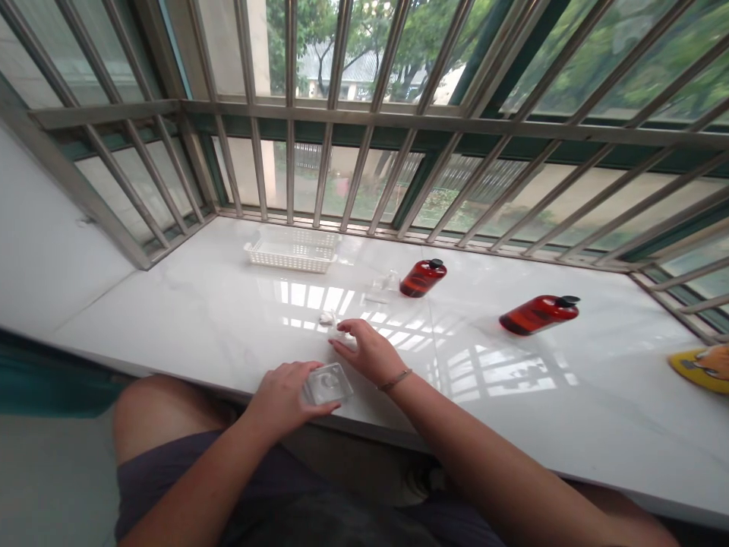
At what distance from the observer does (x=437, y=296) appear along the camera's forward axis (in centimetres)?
103.1

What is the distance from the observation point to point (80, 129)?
0.979 feet

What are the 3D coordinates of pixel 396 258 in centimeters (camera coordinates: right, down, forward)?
(11.8, -7.8, 100.0)

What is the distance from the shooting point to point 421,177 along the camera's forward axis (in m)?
0.75

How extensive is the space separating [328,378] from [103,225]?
0.64 meters

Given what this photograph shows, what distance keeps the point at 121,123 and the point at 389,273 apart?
2.396 ft

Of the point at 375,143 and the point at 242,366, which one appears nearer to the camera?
the point at 242,366

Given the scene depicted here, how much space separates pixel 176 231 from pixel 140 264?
21.2 cm

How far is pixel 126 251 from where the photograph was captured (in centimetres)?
46.2

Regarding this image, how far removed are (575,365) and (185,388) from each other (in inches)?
51.94

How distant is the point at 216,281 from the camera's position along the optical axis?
0.93 meters

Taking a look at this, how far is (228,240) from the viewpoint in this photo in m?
0.90

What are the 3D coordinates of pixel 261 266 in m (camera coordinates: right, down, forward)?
(-0.296, -0.027, 0.630)

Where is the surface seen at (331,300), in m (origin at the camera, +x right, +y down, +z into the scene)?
(-0.182, 0.197, 1.283)

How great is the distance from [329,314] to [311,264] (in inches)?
7.70

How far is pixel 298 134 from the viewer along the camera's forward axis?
2.025 feet

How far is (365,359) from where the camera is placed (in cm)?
40.9

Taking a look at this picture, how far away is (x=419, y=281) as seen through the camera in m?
0.65

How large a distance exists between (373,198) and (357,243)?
14.511 ft
